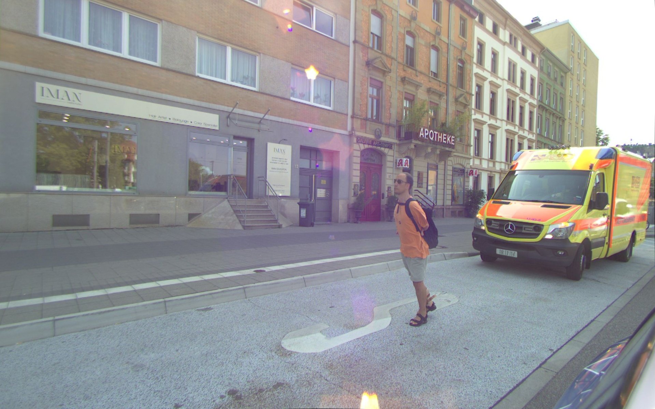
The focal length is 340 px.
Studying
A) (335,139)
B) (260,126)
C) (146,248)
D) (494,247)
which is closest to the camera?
(494,247)

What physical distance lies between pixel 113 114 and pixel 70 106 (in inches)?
43.7

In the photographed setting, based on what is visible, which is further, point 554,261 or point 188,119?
point 188,119

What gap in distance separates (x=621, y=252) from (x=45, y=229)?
15.8m

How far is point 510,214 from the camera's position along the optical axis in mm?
6817

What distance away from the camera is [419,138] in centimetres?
2119

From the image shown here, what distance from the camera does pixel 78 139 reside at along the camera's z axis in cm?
1493

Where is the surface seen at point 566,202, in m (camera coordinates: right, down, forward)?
(4.76, 0.03, 6.62)

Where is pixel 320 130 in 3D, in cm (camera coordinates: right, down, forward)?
(-15, -326, 1640)

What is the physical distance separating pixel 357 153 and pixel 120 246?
488 inches

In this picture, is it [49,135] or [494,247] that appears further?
[49,135]

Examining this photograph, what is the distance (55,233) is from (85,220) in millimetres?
1179

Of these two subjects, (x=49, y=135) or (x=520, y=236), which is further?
(x=49, y=135)

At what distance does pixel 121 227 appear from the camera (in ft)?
35.9

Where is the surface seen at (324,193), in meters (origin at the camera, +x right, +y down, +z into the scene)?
(0.07, -0.33, 17.41)

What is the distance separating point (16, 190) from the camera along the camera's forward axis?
945cm

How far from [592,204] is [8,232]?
14.1 meters

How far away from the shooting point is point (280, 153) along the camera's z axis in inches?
587

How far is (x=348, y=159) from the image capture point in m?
17.7

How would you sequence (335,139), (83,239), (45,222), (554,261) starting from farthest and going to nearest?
(335,139) → (45,222) → (83,239) → (554,261)

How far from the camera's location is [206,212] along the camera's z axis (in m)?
12.6

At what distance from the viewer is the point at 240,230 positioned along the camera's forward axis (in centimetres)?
1149

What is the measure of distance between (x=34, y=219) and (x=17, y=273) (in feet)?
18.8
